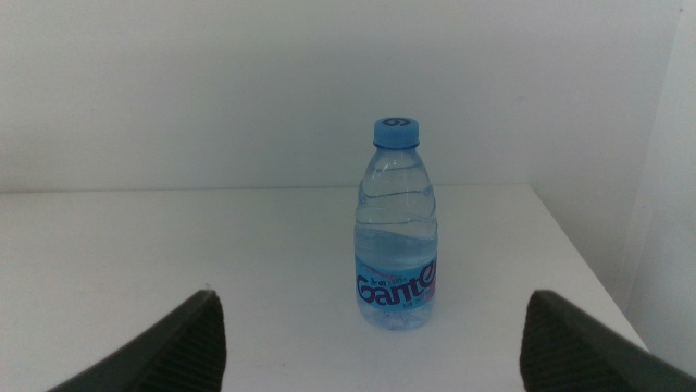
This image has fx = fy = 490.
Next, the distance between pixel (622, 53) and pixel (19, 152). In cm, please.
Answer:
My estimate is 76 centimeters.
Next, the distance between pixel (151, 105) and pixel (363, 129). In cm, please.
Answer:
My estimate is 27 centimeters.
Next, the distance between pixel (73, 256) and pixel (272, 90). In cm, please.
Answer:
My estimate is 29 centimeters.
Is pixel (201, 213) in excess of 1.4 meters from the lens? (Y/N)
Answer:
N.
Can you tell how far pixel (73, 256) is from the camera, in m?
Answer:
It's about 0.51 meters away.
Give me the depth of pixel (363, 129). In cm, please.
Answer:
Pixel (363, 129) sits about 62 centimeters away.
